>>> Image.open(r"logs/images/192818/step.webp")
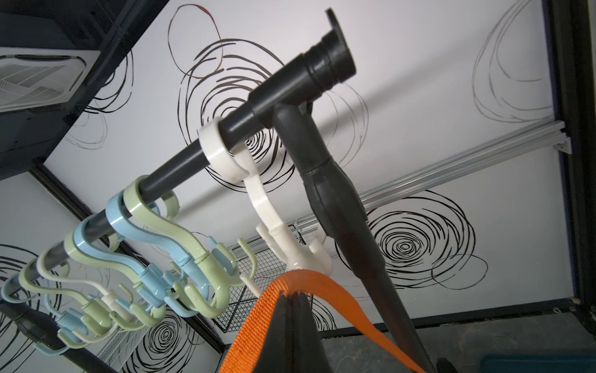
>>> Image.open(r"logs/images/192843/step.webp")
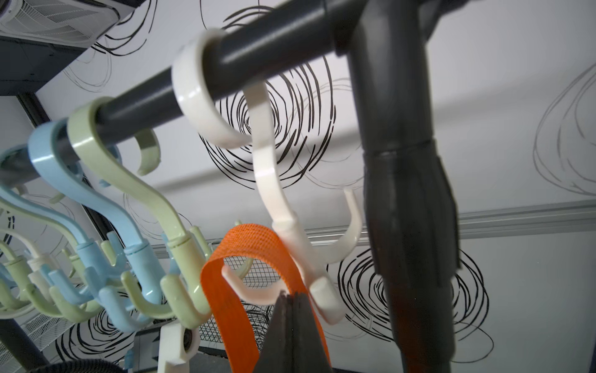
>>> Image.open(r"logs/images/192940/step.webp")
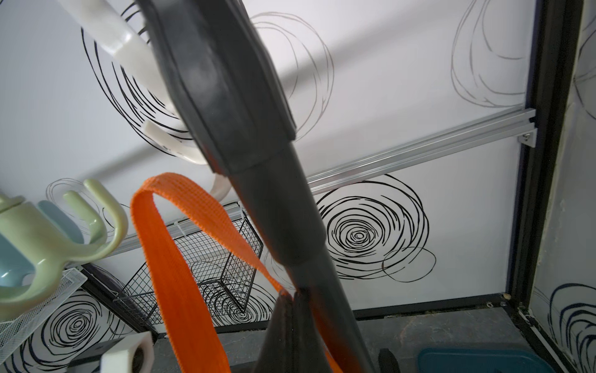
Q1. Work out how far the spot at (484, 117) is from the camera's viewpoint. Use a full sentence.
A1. Seen from the camera, the spot at (484, 117) lies at a depth of 34.1 centimeters.

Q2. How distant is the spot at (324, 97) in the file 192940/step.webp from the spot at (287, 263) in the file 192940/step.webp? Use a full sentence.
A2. In the real scene, the spot at (287, 263) in the file 192940/step.webp and the spot at (324, 97) in the file 192940/step.webp are separated by 32.9 centimeters, point to point.

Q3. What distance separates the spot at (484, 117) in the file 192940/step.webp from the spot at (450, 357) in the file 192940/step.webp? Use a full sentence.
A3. distance from the spot at (484, 117) in the file 192940/step.webp to the spot at (450, 357) in the file 192940/step.webp is roughly 45.8 centimeters

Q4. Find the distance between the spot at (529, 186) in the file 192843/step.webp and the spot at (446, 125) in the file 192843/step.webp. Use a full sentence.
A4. The actual distance between the spot at (529, 186) in the file 192843/step.webp and the spot at (446, 125) in the file 192843/step.webp is close to 15.4 centimeters.

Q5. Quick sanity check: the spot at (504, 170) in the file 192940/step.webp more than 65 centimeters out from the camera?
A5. no

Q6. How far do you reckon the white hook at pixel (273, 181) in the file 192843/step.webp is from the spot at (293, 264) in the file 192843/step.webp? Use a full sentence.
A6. The actual distance between the white hook at pixel (273, 181) in the file 192843/step.webp and the spot at (293, 264) in the file 192843/step.webp is close to 3.9 centimeters.

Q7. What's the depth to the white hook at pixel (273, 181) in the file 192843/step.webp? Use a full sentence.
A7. Measured from the camera, the white hook at pixel (273, 181) in the file 192843/step.webp is 9.9 centimeters away.

